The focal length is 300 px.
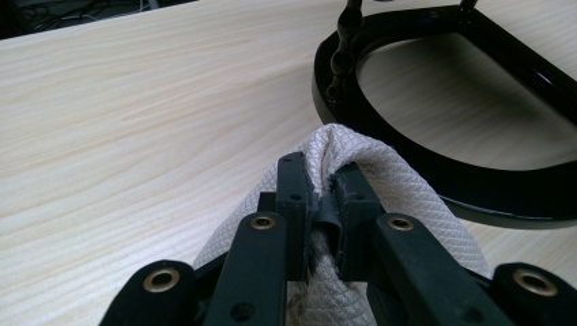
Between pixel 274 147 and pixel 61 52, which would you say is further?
pixel 61 52

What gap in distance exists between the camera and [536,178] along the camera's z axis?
192mm

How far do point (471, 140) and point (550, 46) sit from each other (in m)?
0.201

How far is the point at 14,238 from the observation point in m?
0.177

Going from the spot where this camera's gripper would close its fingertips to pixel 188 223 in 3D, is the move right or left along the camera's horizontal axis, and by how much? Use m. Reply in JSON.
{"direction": "left", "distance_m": 0.072}

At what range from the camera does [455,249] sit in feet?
0.344

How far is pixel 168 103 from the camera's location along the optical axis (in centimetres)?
25.1

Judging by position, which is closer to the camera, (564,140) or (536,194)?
(536,194)

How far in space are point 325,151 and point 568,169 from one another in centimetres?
19.9

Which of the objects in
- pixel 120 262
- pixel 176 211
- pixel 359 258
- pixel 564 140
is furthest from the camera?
pixel 564 140

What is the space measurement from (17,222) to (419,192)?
231mm

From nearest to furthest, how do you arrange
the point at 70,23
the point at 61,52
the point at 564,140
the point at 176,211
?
the point at 176,211
the point at 564,140
the point at 61,52
the point at 70,23

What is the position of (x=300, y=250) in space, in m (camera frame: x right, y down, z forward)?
(0.003, 0.024, 0.080)

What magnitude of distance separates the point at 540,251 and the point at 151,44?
371 mm

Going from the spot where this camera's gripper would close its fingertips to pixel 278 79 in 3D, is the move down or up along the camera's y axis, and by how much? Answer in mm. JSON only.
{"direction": "up", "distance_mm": 86}

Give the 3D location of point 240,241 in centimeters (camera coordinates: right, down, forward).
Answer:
(-1.1, 1.7, 6.5)

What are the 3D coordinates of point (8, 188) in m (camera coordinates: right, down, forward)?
(-0.188, 0.017, 0.197)

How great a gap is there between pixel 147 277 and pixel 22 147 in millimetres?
237

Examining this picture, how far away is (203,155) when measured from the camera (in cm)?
21.9

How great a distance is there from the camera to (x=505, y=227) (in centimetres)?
18.6

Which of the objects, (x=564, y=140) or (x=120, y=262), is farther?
(x=564, y=140)

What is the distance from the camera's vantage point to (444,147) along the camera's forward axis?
0.230 m

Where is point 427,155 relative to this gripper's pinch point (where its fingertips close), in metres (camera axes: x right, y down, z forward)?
(0.085, -0.013, 0.086)

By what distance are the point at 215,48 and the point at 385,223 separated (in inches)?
11.33

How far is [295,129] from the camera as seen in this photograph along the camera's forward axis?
23.7cm

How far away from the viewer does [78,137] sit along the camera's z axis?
8.90 inches

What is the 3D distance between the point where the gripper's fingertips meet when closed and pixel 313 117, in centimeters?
14.1
